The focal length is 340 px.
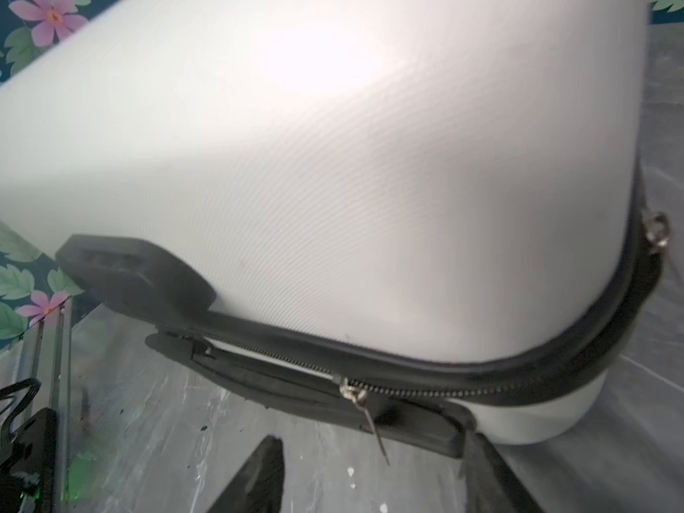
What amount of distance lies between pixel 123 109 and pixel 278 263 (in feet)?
0.18

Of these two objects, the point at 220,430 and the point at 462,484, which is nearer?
the point at 462,484

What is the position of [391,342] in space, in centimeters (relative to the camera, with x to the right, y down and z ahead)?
(1.5, 2.4, 9.9)

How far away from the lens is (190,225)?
0.330 feet

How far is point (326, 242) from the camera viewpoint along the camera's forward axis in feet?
0.26

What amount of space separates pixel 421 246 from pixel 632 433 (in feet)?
0.55

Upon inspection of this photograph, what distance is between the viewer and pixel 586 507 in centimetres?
14.3

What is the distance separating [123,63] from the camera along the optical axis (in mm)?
91

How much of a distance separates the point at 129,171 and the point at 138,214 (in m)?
0.02

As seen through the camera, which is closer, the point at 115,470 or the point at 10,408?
the point at 115,470

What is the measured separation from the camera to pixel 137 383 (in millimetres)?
343

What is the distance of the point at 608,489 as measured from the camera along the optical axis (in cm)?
14.3

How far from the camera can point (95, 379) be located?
1.243ft

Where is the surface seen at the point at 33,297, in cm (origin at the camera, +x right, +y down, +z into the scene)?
(-43.4, 5.5, 51.8)

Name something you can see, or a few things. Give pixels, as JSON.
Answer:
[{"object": "black side handle", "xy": [282, 385]}]

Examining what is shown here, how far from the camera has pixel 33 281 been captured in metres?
0.51

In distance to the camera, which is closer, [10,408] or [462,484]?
[462,484]

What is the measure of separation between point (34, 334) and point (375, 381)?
0.59 meters
